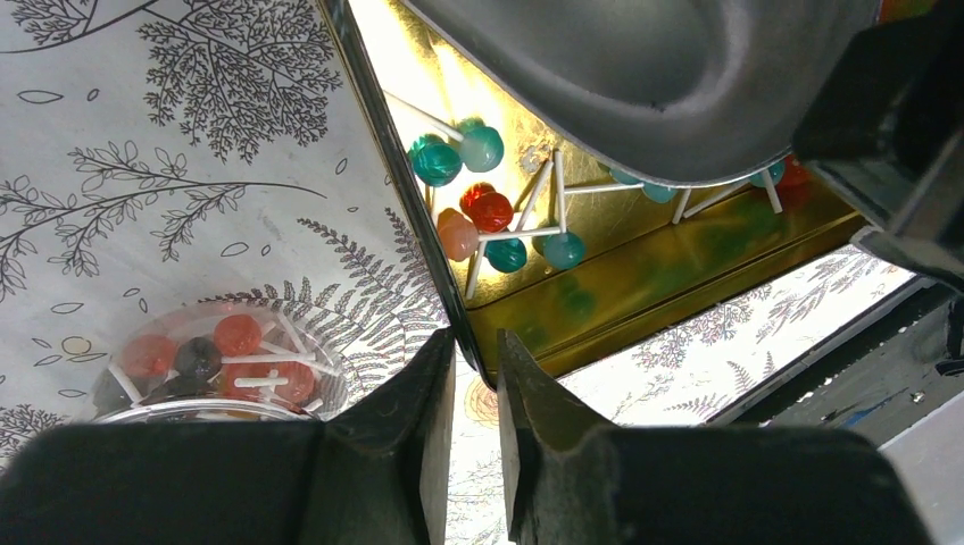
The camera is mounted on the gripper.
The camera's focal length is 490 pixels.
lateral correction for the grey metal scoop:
right
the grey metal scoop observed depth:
148 mm
